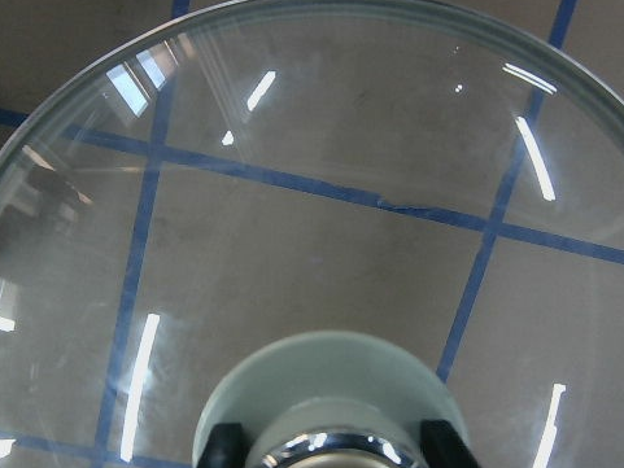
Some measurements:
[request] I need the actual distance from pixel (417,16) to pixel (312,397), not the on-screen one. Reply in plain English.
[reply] Approximately 0.109 m.
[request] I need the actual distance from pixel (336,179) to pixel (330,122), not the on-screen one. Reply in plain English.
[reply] Approximately 0.052 m.
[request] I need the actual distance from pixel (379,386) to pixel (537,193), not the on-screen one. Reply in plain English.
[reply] Approximately 0.272 m.
